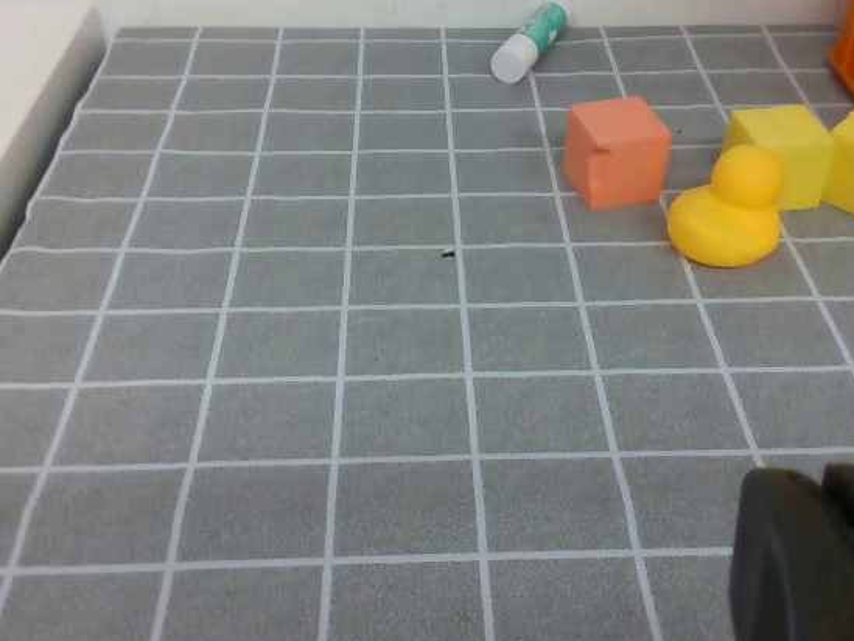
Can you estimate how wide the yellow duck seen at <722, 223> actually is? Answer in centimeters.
4.3 cm.
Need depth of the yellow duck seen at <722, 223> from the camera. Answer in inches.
15.8 in.
